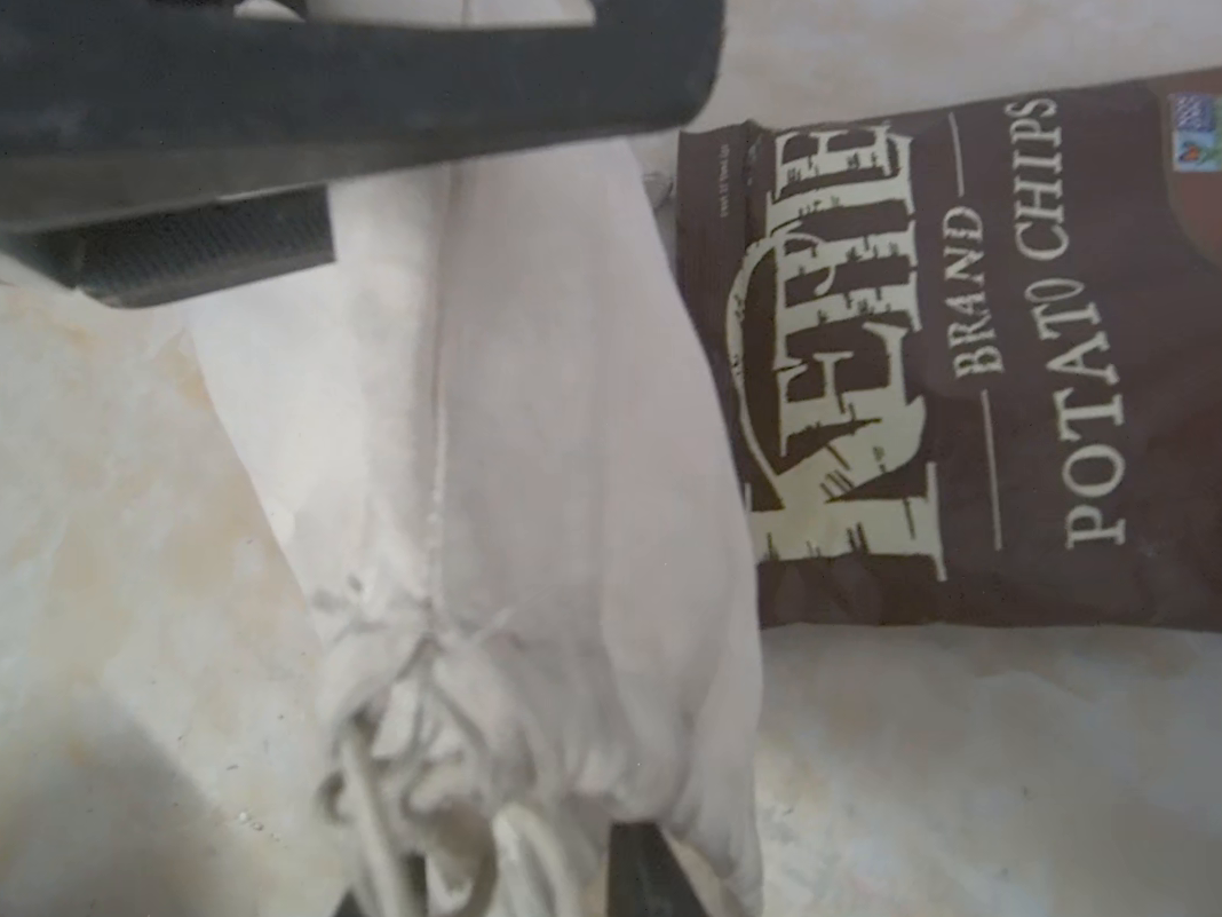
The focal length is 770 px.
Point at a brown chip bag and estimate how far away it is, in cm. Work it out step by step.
Location: (1089, 332)
Opposite edges: (1148, 80), (1156, 626)
Span in the image = sqrt((1156 - 1148)^2 + (626 - 80)^2) = 546 px
Real span: about 14.4 cm
Distance = focal length * real span / span in the image = 770 * 14.4 / 546 = 20.3 cm
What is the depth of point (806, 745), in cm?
20.5
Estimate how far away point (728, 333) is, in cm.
24.3
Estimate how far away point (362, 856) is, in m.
0.078
